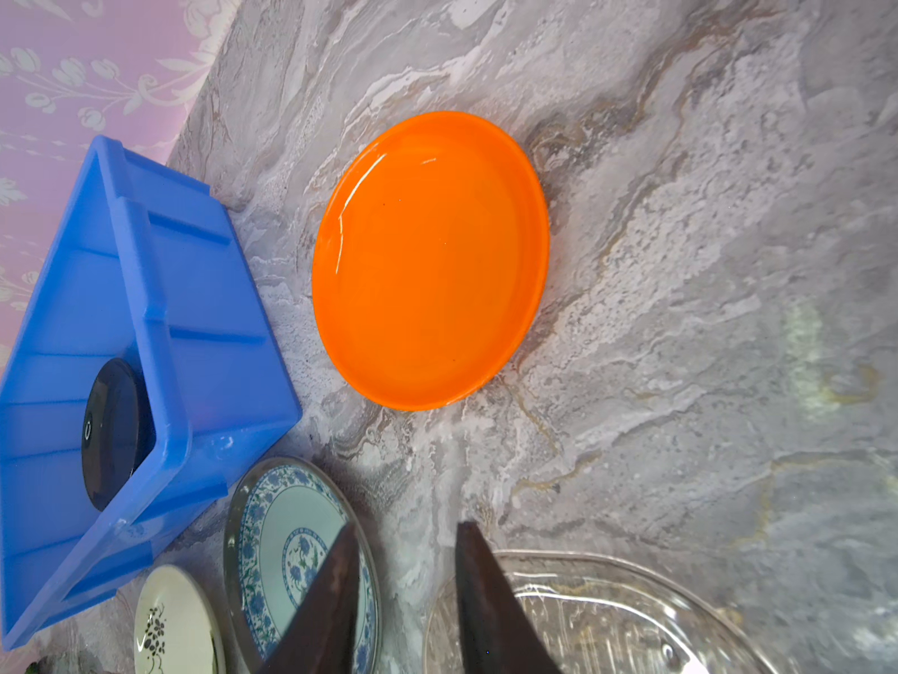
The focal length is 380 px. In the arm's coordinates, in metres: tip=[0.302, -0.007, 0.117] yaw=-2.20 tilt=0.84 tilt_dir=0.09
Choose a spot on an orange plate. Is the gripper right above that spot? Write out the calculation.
Orange plate: pixel (429, 263)
Going straight down, the gripper lands at: (533, 466)
Gap right in the image ~ -0.051 m
Gap up in the image ~ 0.101 m
Image right, in the arm's axes = (cos(yaw), sin(yaw)) = (cos(-2.20), sin(-2.20)) = (-0.589, -0.808)
Image up, in the arm's axes = (-sin(yaw), cos(yaw)) = (0.808, -0.589)
Move = gap right * image right + gap up * image up = -0.051 * (-0.589, -0.808) + 0.101 * (0.808, -0.589) = (0.112, -0.018) m
Target = tip + move = (0.302, -0.007) + (0.112, -0.018) = (0.414, -0.025) m
Length of the move = sqrt(0.112**2 + (-0.018)**2) = 0.113 m
Lined up (within 0.02 m)? 0.113 >= 0.02, so no
